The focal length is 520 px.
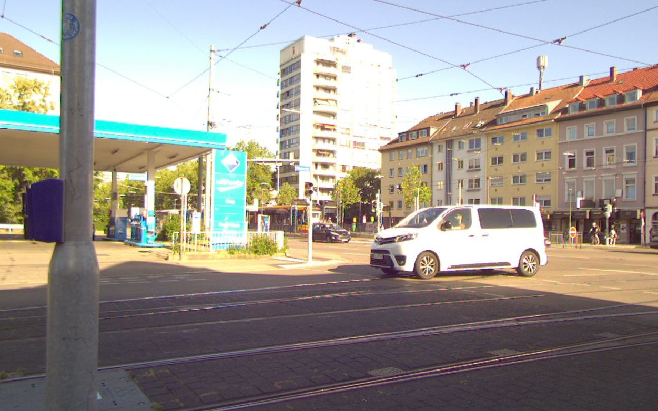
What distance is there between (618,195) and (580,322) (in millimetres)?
58780

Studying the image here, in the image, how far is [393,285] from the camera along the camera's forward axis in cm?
1088

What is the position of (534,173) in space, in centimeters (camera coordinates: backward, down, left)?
(-6779, -393, -2599)

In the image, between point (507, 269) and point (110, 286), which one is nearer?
point (110, 286)

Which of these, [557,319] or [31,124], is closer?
[557,319]

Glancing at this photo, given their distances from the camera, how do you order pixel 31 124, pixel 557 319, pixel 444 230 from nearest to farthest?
1. pixel 557 319
2. pixel 444 230
3. pixel 31 124

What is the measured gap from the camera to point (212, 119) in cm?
3231

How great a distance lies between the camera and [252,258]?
17.8 meters

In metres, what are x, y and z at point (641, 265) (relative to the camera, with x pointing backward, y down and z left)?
(-17.06, 1.86, -9.94)

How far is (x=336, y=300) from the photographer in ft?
28.1

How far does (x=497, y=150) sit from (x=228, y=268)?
63.6 metres

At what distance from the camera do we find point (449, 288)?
1056 centimetres

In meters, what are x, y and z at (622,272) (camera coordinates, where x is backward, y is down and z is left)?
(-14.87, 1.80, -8.13)

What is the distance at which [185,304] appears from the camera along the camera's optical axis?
806 cm

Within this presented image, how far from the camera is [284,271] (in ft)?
44.9

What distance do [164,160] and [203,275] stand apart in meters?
20.1

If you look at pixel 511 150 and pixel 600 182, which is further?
pixel 511 150

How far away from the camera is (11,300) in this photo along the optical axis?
788 centimetres

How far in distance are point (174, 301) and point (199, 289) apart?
1.28m

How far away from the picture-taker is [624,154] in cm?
5916

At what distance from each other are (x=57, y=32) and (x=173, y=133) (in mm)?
22147

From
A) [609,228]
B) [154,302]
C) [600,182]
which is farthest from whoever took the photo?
[600,182]

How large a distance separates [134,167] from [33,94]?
1118 inches
